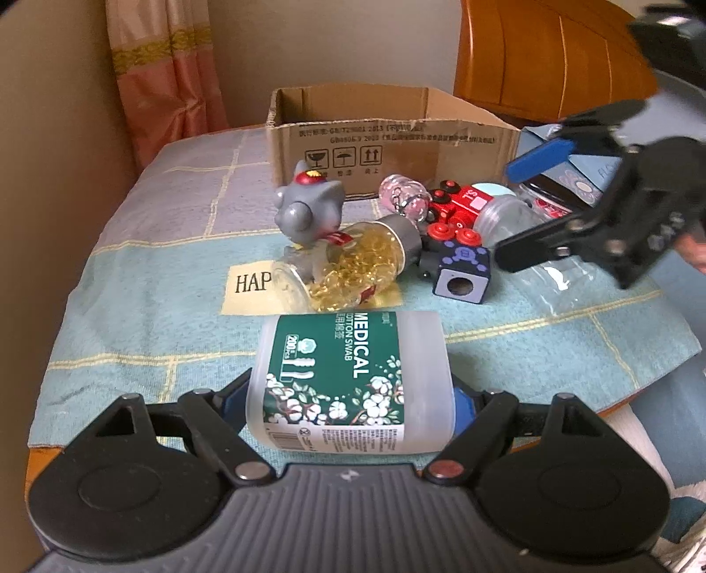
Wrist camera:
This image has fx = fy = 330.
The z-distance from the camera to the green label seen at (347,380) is 12.3 cm.
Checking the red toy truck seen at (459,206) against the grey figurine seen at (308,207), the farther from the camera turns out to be the red toy truck.
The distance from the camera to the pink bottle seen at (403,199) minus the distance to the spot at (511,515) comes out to 20.7 cm.
